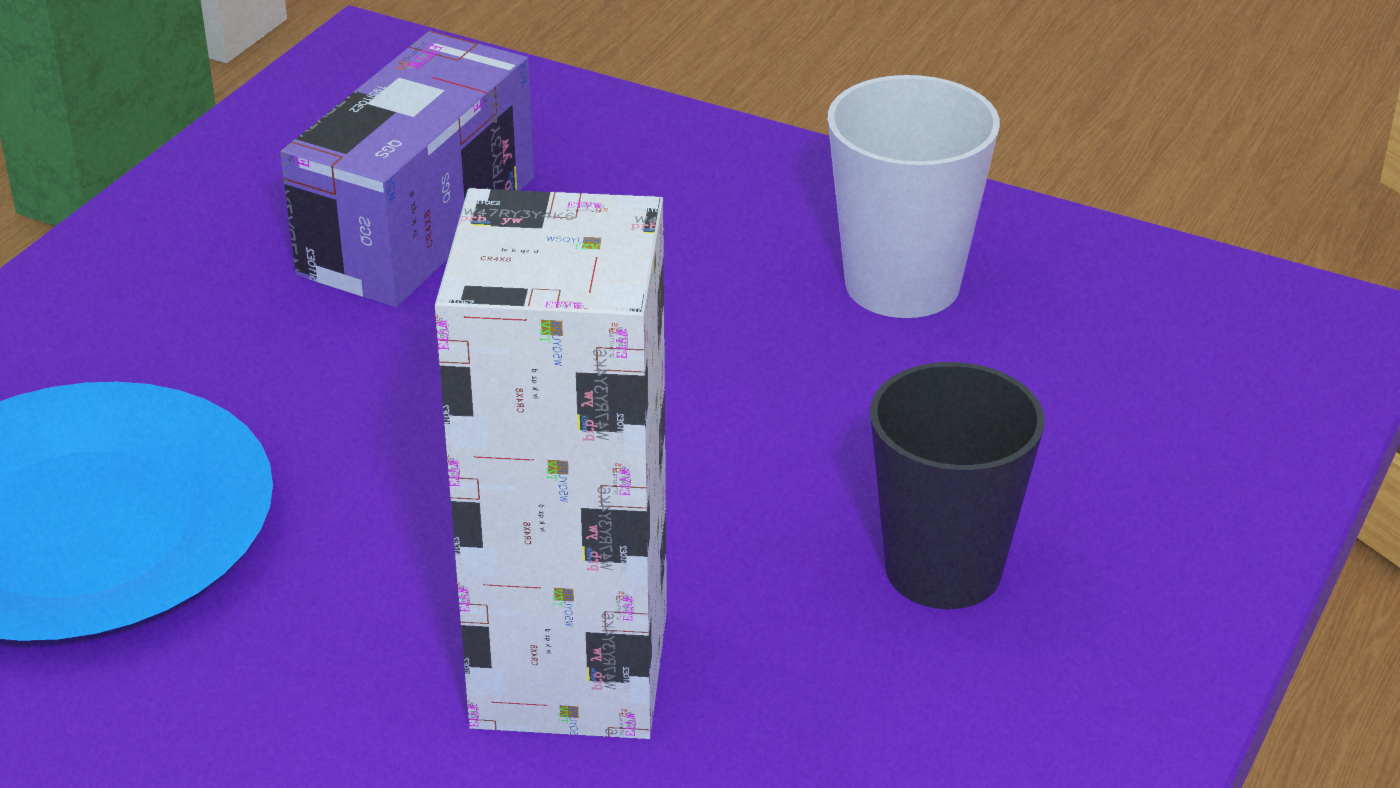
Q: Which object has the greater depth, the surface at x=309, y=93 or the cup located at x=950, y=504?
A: Farther: the surface at x=309, y=93
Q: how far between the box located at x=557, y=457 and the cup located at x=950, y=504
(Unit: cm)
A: Best guess: 18.0 cm.
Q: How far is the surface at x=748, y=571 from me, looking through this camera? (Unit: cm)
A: Its depth is about 100.2 cm.
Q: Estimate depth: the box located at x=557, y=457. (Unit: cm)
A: It's roughly 84.0 cm from the lens.
